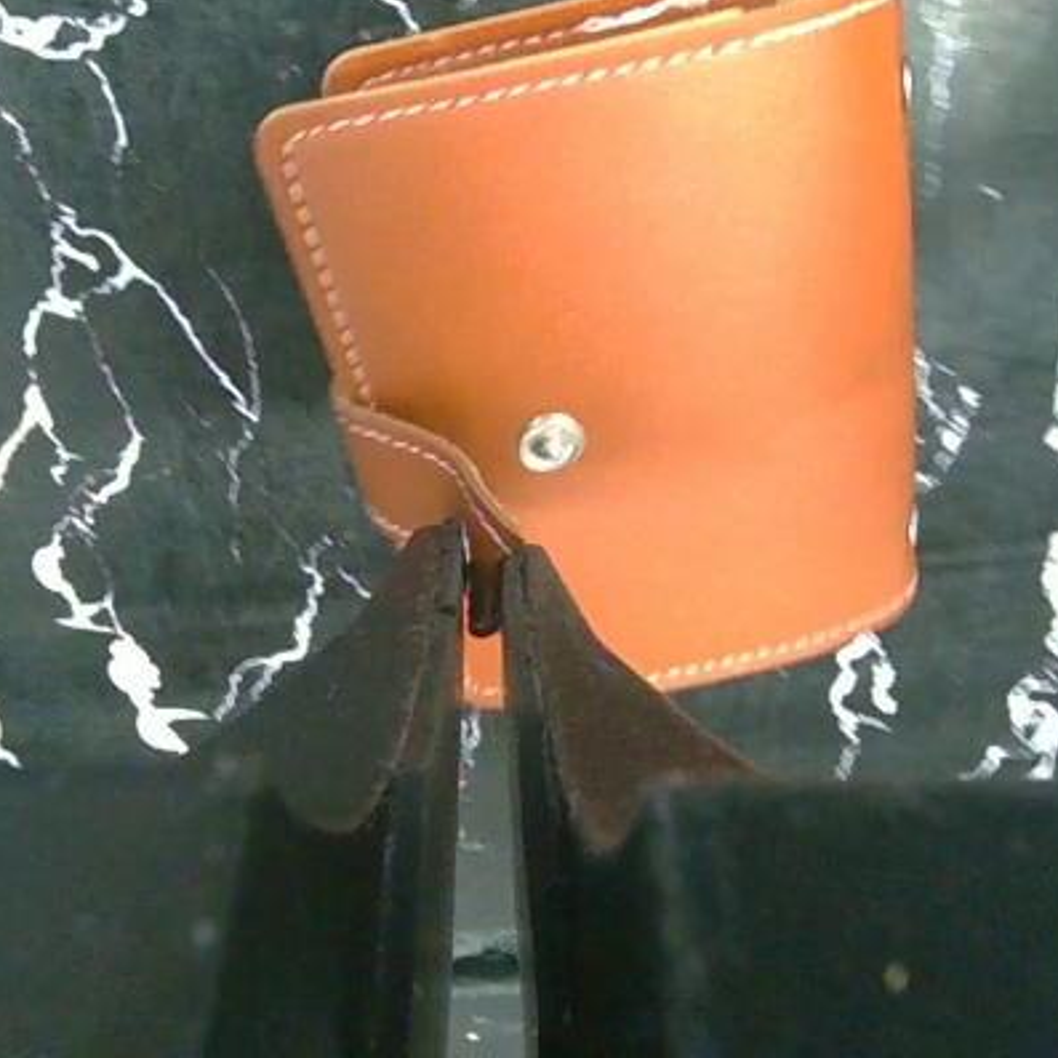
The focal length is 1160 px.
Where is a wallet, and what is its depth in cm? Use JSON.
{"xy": [587, 179], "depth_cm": 13.3}
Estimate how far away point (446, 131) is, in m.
0.130
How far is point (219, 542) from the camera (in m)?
0.191
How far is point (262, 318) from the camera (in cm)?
16.8
